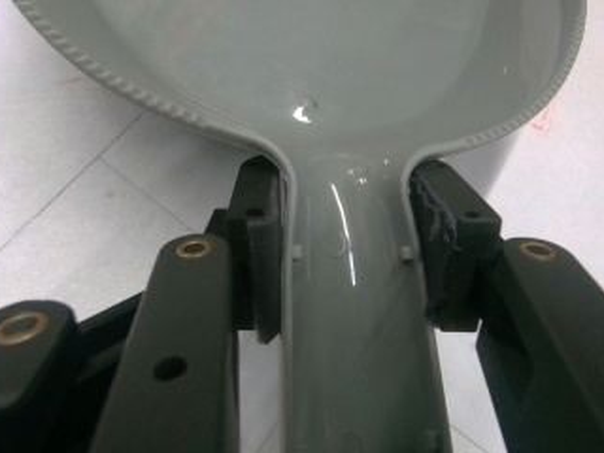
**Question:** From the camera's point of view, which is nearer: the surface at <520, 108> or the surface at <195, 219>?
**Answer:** surface at <520, 108>

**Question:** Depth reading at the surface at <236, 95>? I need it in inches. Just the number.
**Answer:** 4.8

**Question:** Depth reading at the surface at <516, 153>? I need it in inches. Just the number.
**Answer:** 6.1

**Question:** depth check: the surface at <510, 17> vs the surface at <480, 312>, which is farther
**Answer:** surface at <510, 17>

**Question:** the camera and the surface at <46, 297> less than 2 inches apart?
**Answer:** No.

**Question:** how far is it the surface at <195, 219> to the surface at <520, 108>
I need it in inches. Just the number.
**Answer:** 3.9

